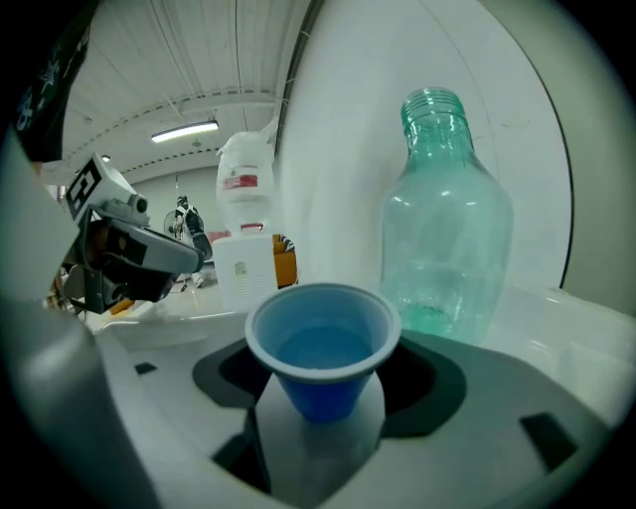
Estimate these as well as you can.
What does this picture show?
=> A fisheye view of a small blue cup held close to the camera, with a clear green glass bottle behind it and robotic equipment to the left.
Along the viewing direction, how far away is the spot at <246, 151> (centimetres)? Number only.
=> 56.6
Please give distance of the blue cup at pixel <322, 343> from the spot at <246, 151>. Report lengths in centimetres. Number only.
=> 78.1
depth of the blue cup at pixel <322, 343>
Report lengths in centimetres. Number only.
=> 11.2
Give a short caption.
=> Gripper view in a workspace
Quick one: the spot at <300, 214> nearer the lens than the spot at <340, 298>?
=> No.
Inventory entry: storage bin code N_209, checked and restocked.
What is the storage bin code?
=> N_209
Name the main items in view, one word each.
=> Cup, bottle, light, ceiling, wall
